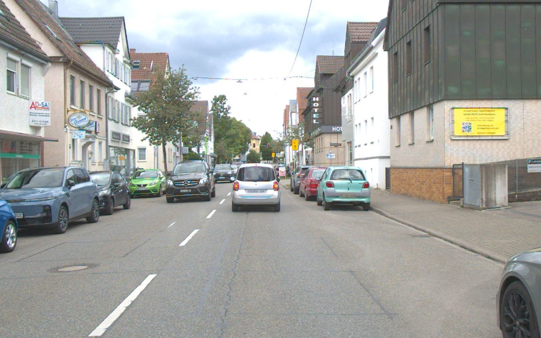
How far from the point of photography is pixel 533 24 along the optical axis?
803 inches

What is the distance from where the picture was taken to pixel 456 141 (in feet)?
66.9

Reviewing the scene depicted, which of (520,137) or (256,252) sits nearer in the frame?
(256,252)

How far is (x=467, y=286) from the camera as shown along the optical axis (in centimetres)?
774

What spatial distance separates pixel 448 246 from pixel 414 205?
9.45 metres

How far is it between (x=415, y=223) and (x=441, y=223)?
80 centimetres

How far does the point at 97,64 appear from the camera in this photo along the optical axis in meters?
36.6

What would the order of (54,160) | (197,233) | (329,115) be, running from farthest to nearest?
(329,115) → (54,160) → (197,233)

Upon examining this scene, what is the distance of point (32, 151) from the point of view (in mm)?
24079

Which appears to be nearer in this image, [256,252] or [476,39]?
[256,252]

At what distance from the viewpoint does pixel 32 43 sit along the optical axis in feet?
80.6

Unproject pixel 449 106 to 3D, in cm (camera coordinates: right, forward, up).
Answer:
(628, 2037, 207)

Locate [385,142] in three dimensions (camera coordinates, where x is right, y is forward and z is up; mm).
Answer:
(6177, 31217, 1356)

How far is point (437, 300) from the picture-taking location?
686 centimetres

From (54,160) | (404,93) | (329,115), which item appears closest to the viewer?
(404,93)

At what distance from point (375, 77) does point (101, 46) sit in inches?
669

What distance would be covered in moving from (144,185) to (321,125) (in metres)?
30.8

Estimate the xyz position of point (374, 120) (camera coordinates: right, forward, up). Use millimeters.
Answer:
(5841, 32713, 2569)

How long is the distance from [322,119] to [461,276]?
4975 centimetres

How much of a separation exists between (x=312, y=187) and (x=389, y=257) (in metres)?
14.5

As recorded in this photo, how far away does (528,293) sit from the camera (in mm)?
4526

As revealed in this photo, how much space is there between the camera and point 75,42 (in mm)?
38287

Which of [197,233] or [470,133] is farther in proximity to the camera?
[470,133]
